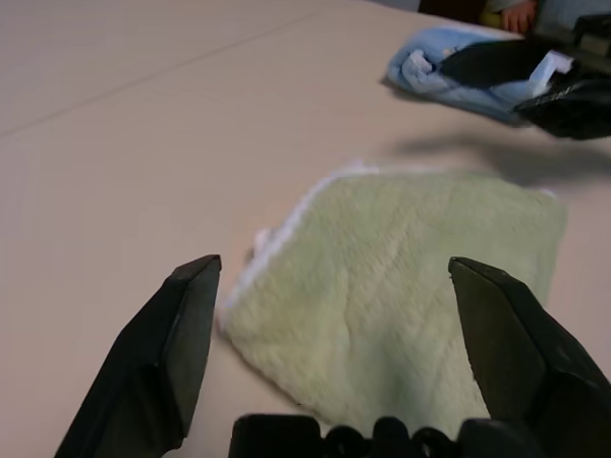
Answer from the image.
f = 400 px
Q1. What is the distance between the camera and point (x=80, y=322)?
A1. about 18.2 centimeters

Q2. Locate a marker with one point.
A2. There isn't a marker in this view.

